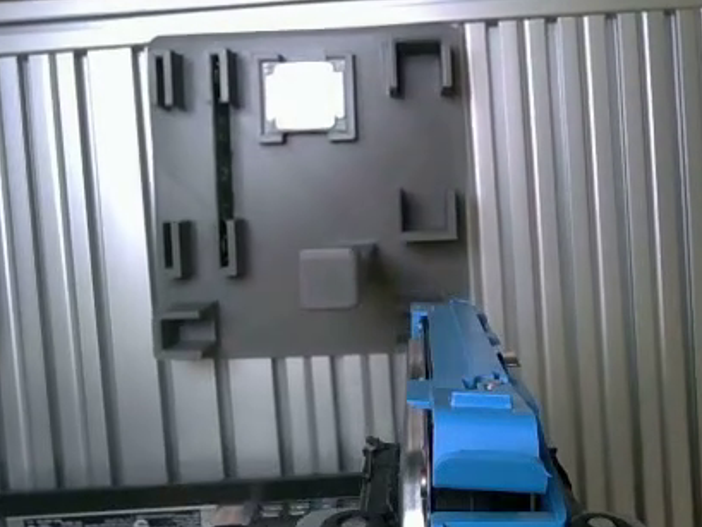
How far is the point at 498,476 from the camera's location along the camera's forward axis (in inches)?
4.00

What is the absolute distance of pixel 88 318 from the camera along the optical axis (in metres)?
0.48

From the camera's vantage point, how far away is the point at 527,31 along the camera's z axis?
434 millimetres

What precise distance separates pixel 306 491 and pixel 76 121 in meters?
0.29

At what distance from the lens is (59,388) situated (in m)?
0.48

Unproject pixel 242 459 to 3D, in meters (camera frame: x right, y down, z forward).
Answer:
(-0.073, 0.134, 0.480)

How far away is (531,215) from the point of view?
44.9 centimetres

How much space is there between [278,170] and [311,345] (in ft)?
0.39

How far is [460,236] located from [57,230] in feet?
0.90

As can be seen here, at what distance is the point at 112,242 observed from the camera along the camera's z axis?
47.2 cm

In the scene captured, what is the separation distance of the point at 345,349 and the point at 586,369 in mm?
164

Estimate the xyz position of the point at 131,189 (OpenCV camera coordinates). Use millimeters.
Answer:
(-148, -51, 467)

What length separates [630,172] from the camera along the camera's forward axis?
1.433 feet

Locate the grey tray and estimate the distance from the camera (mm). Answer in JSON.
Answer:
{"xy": [304, 193], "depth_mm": 451}

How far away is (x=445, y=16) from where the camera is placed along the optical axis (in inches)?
17.17

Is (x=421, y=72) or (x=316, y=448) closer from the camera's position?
(x=421, y=72)
